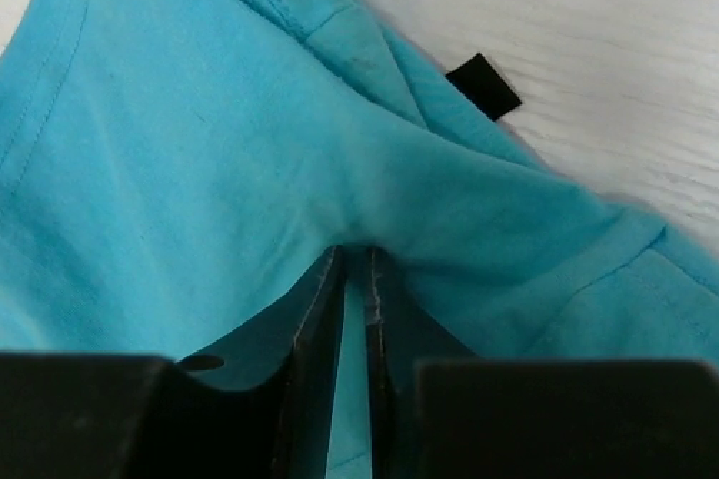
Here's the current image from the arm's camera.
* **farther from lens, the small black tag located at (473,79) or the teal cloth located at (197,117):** the teal cloth
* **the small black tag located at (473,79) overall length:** 1.5 centimeters
